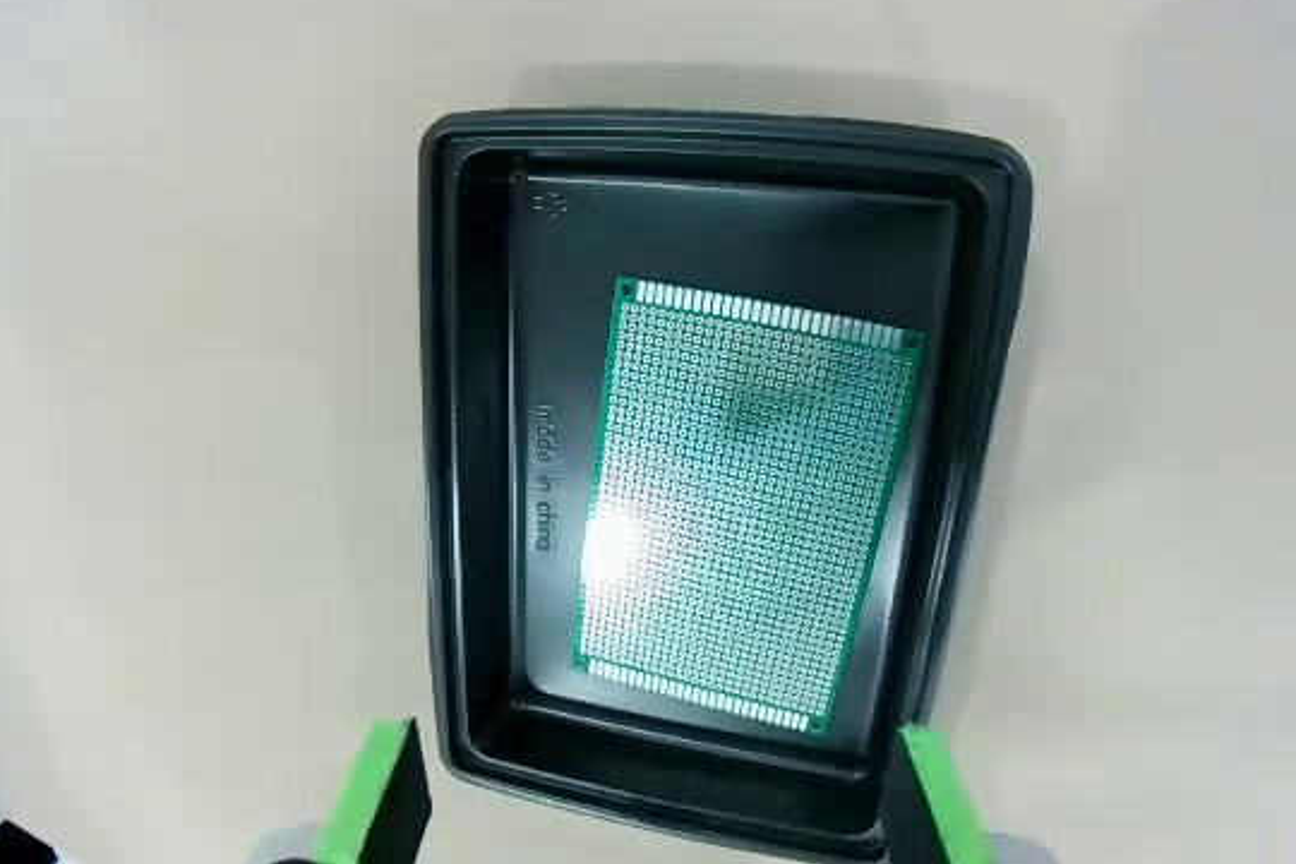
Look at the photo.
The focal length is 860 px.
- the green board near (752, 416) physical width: 8 cm
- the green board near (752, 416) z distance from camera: 22 cm
